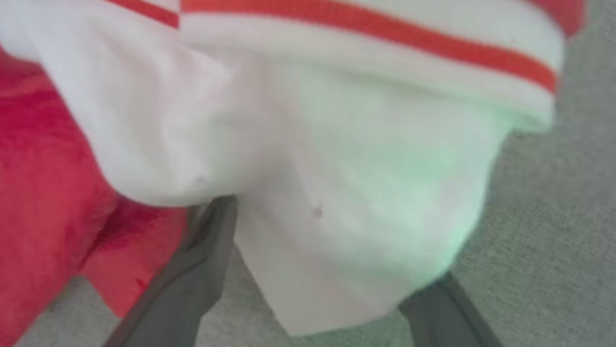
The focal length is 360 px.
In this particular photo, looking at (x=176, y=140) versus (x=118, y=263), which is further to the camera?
(x=118, y=263)

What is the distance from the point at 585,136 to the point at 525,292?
0.065 metres

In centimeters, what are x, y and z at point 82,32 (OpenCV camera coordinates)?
(-4.7, -2.9, 7.0)

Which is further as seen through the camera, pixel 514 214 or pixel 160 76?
pixel 514 214

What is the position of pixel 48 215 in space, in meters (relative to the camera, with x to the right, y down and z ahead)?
(-0.063, 0.010, 0.085)

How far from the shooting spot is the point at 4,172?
8.6 cm

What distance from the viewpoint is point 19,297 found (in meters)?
0.094

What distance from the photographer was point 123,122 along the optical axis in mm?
70

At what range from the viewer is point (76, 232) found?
8.8 cm

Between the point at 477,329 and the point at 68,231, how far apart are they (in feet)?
0.302

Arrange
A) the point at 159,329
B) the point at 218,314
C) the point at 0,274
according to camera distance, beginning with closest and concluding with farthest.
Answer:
the point at 159,329
the point at 0,274
the point at 218,314

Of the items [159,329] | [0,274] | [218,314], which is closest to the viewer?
[159,329]

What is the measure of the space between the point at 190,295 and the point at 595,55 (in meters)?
0.174

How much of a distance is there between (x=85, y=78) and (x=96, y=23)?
1.3cm

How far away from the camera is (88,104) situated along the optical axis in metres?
0.068

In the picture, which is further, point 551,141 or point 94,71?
point 551,141

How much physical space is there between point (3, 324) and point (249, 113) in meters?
0.095

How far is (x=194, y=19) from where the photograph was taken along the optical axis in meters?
0.063

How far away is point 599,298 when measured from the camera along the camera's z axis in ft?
0.452

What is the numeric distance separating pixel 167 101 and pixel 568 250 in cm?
14.9

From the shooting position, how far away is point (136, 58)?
0.072 metres

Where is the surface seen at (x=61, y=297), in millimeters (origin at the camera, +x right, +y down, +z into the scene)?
(-84, 42, 123)

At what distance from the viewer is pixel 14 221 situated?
0.289 ft
